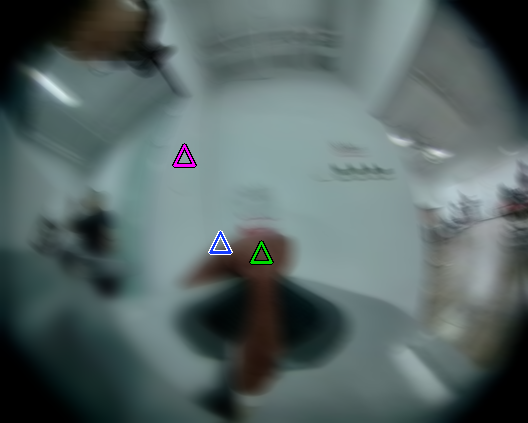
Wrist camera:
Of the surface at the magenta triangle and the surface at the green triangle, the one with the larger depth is the surface at the magenta triangle.
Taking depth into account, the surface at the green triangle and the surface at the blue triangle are 73.2 cm apart.
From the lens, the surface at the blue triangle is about 75.8 cm away.
